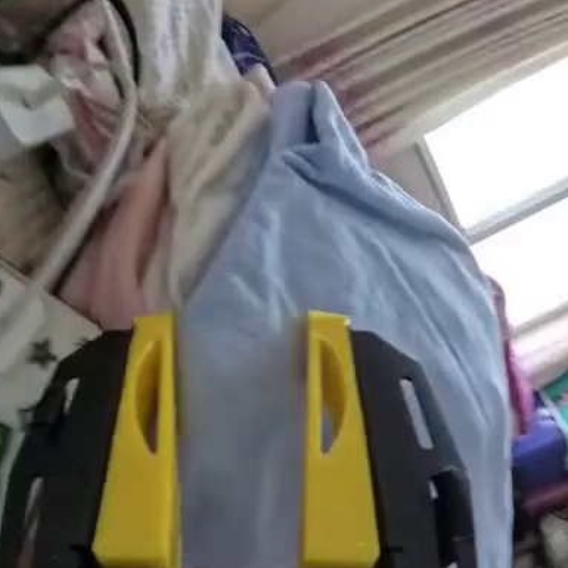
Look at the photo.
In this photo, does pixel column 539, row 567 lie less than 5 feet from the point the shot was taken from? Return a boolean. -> False
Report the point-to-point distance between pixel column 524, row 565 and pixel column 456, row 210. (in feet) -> 7.7 feet
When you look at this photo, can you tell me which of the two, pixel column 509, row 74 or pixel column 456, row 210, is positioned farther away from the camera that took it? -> Pixel column 456, row 210
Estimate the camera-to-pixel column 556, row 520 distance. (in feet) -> 6.4 feet
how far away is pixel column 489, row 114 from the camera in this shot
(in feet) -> 6.7 feet
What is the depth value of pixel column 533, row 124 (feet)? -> 6.7 feet
